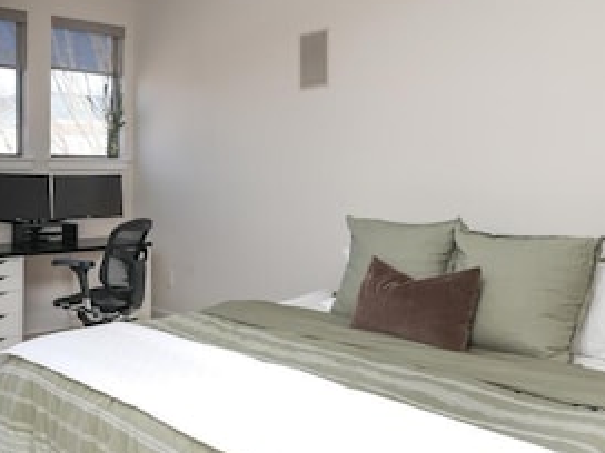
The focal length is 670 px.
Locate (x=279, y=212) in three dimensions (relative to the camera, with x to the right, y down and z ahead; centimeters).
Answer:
(-18, -10, 449)

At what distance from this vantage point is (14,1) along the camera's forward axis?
4.70 m

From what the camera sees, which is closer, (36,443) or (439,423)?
(439,423)

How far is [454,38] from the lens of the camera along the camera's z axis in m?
3.58

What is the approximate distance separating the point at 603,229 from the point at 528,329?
0.76 meters

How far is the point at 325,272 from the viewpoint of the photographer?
422cm

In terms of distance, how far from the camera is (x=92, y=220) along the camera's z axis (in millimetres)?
5447

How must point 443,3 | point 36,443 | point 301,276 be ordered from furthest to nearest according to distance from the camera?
point 301,276, point 443,3, point 36,443

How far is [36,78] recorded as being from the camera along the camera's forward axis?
4.83m

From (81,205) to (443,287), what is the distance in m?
3.10

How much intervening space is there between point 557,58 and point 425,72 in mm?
667

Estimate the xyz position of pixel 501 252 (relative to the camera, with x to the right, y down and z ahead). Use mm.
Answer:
(781, 97, 2917)

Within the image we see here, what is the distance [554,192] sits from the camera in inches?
130

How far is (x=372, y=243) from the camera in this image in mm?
3327

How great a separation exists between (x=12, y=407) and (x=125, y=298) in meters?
1.65

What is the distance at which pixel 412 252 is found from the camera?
10.4 ft

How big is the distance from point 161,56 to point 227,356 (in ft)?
11.7

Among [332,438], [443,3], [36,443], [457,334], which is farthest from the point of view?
[443,3]

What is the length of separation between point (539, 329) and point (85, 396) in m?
1.67

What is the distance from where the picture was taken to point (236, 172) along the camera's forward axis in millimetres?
4738

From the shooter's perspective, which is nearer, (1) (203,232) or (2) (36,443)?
(2) (36,443)

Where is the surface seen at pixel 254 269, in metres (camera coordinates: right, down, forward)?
(-0.35, 0.29, 4.65)

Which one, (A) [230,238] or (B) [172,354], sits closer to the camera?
(B) [172,354]
